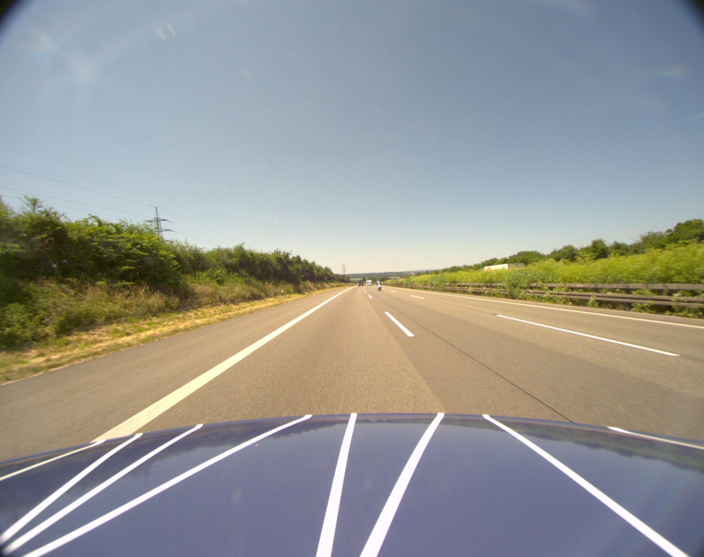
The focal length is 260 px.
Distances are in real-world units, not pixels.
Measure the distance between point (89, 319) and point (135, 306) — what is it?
201cm

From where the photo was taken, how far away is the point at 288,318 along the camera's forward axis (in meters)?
12.6

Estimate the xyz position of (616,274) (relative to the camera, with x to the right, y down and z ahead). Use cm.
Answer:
(1111, -13, 1073)

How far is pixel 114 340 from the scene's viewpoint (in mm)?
8619

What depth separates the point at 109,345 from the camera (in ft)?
25.9

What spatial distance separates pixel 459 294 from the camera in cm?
2563

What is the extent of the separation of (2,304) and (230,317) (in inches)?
276

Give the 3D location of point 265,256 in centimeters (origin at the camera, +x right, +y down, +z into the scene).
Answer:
(-1179, -289, 3501)

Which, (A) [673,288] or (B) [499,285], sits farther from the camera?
(B) [499,285]

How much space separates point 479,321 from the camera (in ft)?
33.3

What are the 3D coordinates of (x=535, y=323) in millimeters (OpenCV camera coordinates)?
(6753, 1663, 9342)

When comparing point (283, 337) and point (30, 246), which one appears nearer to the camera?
point (283, 337)

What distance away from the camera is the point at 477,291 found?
22.5m

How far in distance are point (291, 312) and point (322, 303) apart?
613 centimetres

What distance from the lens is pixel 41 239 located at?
9818 mm

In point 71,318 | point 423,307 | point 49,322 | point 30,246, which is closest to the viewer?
point 49,322

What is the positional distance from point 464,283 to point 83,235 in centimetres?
2762

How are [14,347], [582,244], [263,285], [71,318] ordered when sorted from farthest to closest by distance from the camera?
[582,244]
[263,285]
[71,318]
[14,347]

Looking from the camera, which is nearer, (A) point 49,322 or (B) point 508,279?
(A) point 49,322

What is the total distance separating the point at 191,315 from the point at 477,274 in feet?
75.4

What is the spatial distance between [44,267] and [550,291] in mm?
24056

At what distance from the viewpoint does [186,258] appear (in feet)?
67.2

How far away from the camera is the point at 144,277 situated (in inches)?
587
